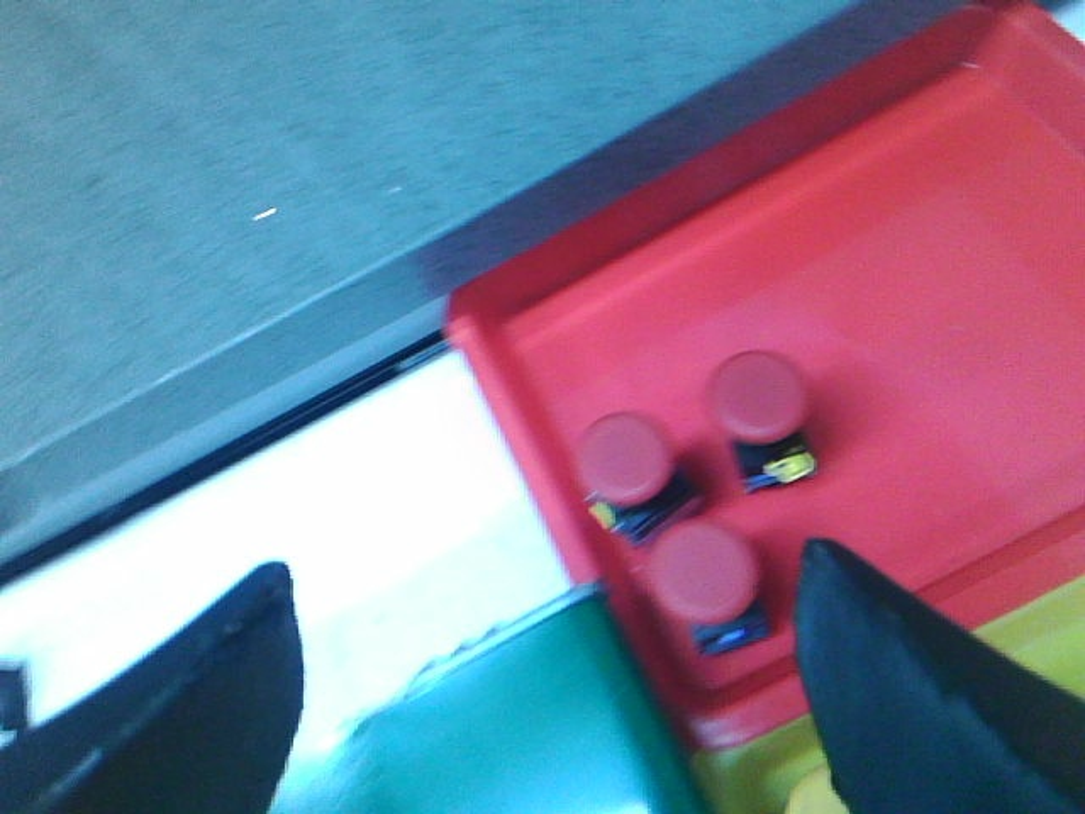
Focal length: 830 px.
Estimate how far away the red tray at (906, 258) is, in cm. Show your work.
Actual span ≈ 23.5 cm
Edge pixels: (738, 137), (983, 621)
Span in the image = sqrt((983 - 738)^2 + (621 - 137)^2) = 542 px
Depth = focal length * actual span / span in the image = 830 * 23.5 / 542 = 36.0 cm
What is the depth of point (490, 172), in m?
0.369
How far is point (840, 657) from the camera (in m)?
0.099
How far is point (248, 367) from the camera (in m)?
0.383
